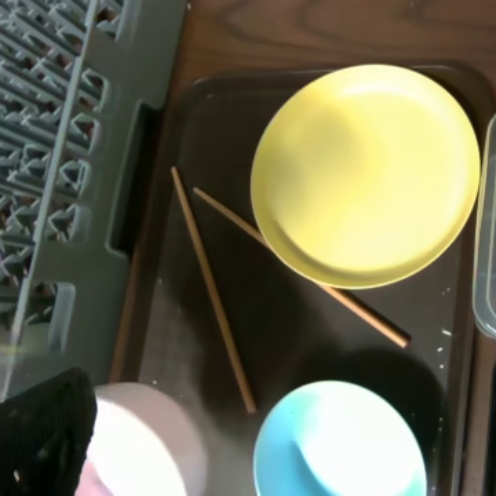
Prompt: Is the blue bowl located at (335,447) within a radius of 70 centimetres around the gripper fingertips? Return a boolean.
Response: True

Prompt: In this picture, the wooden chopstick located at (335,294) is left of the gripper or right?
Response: I'm going with right.

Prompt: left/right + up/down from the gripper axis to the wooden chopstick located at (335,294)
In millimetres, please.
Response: Shift 20 millimetres to the right and 114 millimetres down.

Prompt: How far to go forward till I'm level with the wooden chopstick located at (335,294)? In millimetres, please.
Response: Roughly 241 millimetres ahead of the tips.

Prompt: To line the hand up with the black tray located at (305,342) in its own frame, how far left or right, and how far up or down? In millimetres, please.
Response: The in-plane displacement from the gripper axis to the black tray located at (305,342) amounts to 5 millimetres to the left and 153 millimetres down.

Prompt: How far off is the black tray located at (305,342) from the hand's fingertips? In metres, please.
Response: That's about 0.275 metres.

